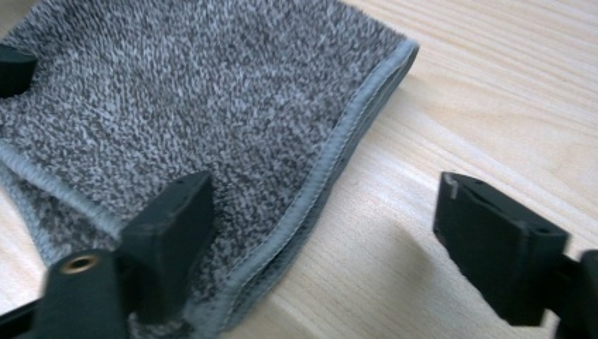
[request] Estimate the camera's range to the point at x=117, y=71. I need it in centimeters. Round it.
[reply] The camera is 11 cm from the point at x=117, y=71.
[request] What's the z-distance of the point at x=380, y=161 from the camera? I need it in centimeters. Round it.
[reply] Its depth is about 13 cm.
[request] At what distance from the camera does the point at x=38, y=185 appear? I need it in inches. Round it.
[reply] Close to 4 in.
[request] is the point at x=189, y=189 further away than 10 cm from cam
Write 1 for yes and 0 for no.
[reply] 0
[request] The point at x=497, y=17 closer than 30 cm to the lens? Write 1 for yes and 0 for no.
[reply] 1
